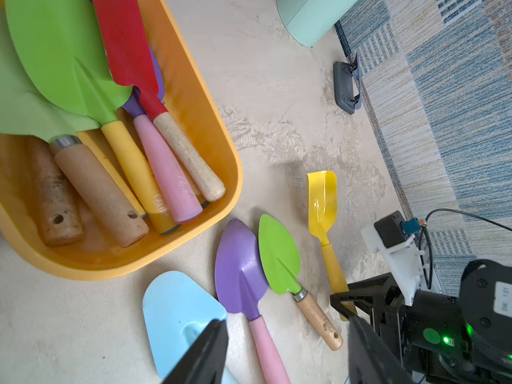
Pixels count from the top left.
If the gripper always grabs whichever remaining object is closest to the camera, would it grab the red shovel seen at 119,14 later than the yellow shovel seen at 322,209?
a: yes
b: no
b: no
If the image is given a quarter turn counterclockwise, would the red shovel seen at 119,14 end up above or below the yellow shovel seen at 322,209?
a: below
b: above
a: below
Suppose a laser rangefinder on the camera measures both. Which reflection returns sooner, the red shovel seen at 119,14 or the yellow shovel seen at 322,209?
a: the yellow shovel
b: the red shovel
b: the red shovel
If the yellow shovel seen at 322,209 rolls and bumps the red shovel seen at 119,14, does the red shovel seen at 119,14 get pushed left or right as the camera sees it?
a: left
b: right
a: left
